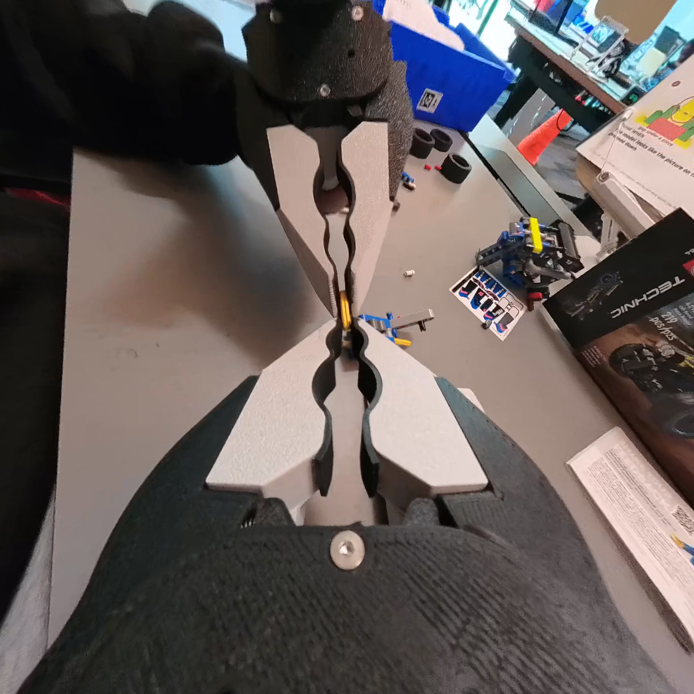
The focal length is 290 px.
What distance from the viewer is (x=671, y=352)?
26.9 centimetres

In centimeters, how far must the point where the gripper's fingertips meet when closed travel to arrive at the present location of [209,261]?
14.5

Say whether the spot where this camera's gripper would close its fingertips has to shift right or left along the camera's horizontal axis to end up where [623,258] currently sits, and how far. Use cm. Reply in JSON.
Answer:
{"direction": "right", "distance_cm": 27.5}

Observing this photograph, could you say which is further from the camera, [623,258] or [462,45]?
[462,45]

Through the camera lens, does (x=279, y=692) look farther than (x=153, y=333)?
No

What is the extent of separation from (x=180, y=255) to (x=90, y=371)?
4.14 inches

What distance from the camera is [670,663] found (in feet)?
0.648

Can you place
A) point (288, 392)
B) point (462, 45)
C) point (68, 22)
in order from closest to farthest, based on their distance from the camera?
point (288, 392)
point (68, 22)
point (462, 45)

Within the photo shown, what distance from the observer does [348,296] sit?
15.9 cm

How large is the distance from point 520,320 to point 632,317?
0.314ft

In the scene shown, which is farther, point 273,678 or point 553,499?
point 553,499

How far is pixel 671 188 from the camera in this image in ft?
1.084

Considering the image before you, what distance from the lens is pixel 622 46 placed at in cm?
154.5

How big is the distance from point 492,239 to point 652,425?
0.909ft

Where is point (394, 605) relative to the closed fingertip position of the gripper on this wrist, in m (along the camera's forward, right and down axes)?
(-0.109, 0.007, 0.053)

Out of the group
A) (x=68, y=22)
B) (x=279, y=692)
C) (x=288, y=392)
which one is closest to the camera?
(x=279, y=692)

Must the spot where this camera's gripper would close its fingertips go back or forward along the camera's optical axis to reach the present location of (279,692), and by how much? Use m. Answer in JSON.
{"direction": "back", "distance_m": 0.116}

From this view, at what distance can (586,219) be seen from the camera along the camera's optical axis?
75.0 cm

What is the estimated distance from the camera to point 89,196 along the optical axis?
8.78 inches

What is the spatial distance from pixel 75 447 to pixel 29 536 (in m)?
0.040

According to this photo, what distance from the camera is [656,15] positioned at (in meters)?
1.203

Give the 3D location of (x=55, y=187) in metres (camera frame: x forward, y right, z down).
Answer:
(0.261, -0.261, -0.143)

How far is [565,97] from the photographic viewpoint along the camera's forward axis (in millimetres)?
1517

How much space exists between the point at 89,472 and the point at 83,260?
0.142 metres

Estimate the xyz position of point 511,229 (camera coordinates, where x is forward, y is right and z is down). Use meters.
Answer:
(0.325, 0.184, -0.131)

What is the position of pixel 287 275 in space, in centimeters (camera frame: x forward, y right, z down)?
(25.3, -5.2, -6.2)

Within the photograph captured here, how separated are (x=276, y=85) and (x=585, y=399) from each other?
379 millimetres
